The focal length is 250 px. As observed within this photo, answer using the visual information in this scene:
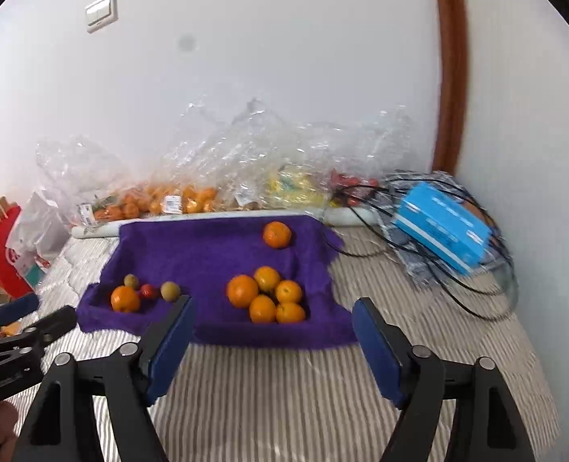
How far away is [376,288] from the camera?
1.077ft

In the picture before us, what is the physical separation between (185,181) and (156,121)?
162mm

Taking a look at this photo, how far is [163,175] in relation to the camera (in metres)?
0.483

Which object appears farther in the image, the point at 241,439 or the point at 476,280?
the point at 476,280

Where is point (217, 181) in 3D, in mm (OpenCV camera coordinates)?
(-137, -103, 491)

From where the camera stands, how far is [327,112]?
0.493 meters

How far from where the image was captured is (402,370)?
2.41 inches

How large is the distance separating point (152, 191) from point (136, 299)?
29.9cm

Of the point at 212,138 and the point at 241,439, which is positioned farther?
the point at 212,138

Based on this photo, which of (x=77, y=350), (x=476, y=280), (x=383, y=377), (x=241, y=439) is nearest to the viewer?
(x=383, y=377)

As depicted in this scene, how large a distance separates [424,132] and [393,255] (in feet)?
1.209

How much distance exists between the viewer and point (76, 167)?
0.350 meters

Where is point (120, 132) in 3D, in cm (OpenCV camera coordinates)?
(-38.4, -23.7, 46.2)

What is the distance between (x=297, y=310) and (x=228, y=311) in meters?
0.096

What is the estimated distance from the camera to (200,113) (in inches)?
15.73

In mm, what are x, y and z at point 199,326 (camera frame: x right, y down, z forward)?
(-95, 108, 255)

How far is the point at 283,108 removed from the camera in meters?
0.481

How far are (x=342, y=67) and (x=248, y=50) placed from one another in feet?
0.649

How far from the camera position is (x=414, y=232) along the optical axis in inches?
14.08

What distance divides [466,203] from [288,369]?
484mm

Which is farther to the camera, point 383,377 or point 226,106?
point 226,106

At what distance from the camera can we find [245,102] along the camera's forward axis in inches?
18.36

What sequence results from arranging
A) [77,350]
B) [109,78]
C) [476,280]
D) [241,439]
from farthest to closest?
1. [109,78]
2. [476,280]
3. [77,350]
4. [241,439]
